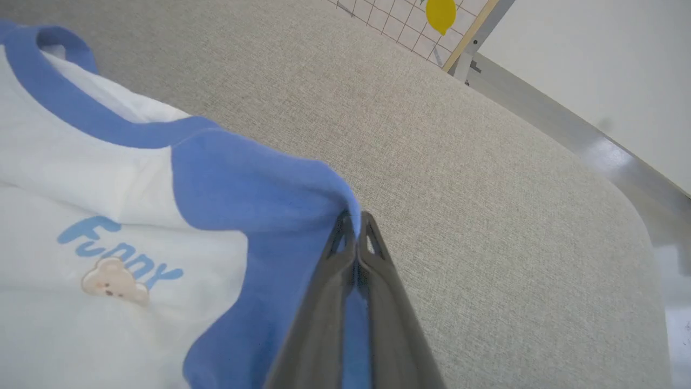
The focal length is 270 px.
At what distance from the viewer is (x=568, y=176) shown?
0.871ft

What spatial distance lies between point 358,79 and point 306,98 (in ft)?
0.177

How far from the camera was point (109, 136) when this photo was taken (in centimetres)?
13.7

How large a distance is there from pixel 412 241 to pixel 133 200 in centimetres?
15.7

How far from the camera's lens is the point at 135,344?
0.113 m

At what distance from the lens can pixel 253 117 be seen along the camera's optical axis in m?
0.178

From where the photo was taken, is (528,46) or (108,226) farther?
(528,46)

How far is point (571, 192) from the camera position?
0.256 metres

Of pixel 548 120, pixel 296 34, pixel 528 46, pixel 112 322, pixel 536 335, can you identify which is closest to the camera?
pixel 112 322

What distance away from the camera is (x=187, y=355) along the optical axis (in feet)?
0.387

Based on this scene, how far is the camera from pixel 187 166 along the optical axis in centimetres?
13.9

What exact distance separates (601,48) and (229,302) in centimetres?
101.5

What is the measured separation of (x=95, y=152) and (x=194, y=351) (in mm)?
111

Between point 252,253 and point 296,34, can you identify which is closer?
point 252,253

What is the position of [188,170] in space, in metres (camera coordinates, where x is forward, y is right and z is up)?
(0.139, -0.082, 0.011)

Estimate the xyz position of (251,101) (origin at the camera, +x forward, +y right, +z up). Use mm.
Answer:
(184, -65, 63)

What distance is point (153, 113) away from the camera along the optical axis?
15.0cm

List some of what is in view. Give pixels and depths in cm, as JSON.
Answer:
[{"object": "metal rail", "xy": [621, 157], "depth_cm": 87.1}]
